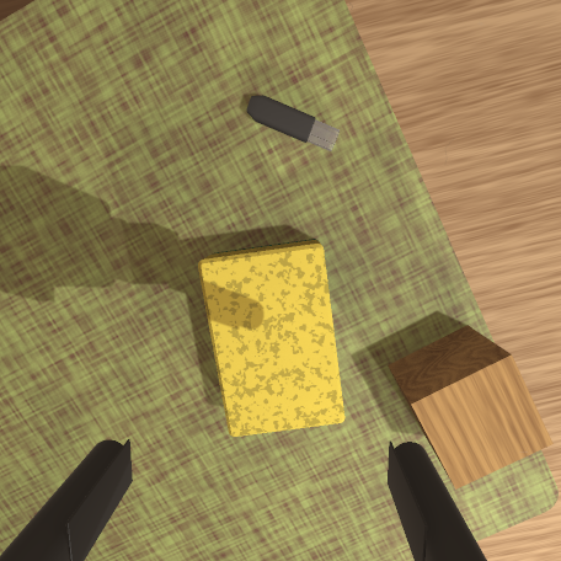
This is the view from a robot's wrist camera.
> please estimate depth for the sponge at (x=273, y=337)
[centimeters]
It's about 23.7 centimetres away.
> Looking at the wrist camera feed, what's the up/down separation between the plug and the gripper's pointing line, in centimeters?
Around 12.5 centimetres up, I think.
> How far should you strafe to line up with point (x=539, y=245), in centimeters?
16.1 centimetres to the right, approximately.
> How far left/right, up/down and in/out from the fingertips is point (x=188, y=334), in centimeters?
The move is 5.7 centimetres to the left, 0.0 centimetres up and 14.5 centimetres forward.
